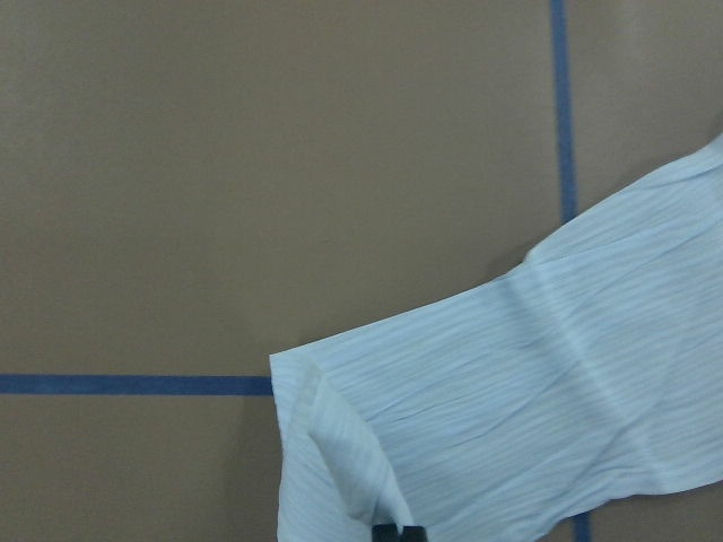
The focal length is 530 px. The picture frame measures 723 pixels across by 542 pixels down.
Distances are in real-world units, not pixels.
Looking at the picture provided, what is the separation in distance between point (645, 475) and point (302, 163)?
253mm

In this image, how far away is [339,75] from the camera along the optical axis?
1.058 ft

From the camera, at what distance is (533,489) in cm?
26.6

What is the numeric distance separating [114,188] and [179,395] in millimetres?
123

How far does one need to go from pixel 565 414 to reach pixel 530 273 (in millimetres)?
77

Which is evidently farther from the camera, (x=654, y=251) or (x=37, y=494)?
(x=654, y=251)

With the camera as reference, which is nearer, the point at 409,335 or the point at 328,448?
the point at 328,448

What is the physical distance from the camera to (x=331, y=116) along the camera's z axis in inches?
12.43

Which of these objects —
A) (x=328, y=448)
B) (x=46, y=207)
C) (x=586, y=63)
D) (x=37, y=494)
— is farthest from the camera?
(x=586, y=63)

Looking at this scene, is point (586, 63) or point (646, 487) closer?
point (646, 487)

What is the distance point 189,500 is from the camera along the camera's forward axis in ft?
0.857

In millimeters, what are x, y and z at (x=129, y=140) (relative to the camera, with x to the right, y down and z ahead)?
(-134, -77, 303)

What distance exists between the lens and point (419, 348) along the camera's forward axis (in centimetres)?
27.7

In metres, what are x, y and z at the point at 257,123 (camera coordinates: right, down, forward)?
(-0.062, -0.089, 0.311)

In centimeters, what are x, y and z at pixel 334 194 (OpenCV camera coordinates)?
(-1.6, -4.6, 30.5)

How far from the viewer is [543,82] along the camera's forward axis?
33.2 centimetres

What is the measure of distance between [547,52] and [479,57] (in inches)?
1.79

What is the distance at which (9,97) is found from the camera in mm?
303

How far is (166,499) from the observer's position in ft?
0.859

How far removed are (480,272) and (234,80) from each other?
0.609 feet

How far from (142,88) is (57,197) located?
0.080m

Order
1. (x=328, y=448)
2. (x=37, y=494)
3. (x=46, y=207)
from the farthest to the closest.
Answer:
1. (x=46, y=207)
2. (x=37, y=494)
3. (x=328, y=448)

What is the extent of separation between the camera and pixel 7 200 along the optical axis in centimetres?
29.0
